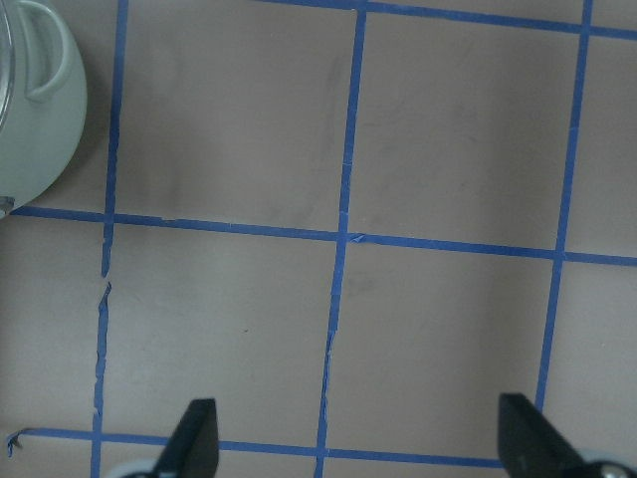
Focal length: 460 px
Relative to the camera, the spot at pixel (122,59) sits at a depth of 18.4 in.
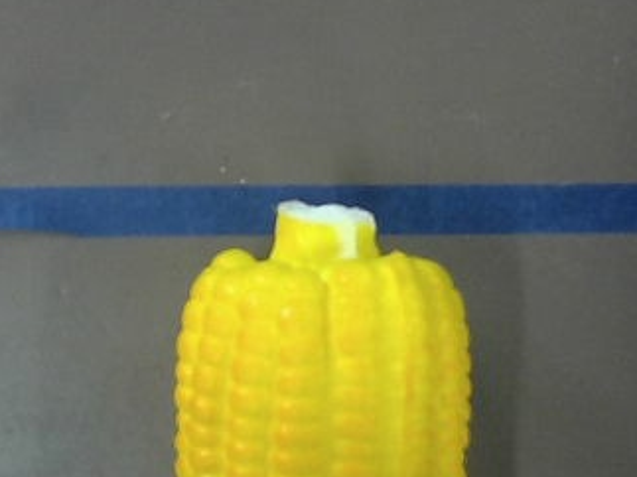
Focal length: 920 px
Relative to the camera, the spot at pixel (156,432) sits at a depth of 7.1 in.
